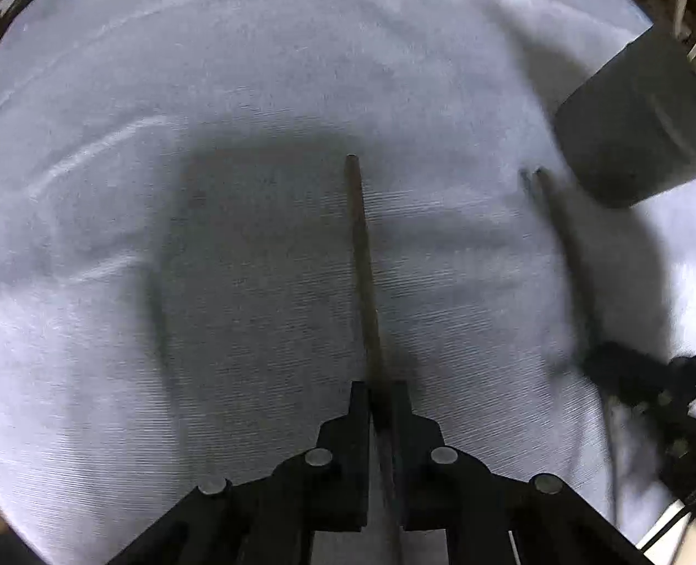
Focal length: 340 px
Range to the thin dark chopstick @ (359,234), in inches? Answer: The camera is 4.8 inches from the thin dark chopstick @ (359,234).
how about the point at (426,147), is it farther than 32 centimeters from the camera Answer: no
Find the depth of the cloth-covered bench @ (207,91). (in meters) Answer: Estimated at 0.124 meters.
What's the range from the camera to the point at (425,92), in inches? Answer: I'd say 5.2 inches.
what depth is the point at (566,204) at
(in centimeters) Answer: Maybe 13.2 centimeters.
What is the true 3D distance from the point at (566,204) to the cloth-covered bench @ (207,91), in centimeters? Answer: 17.2 centimeters
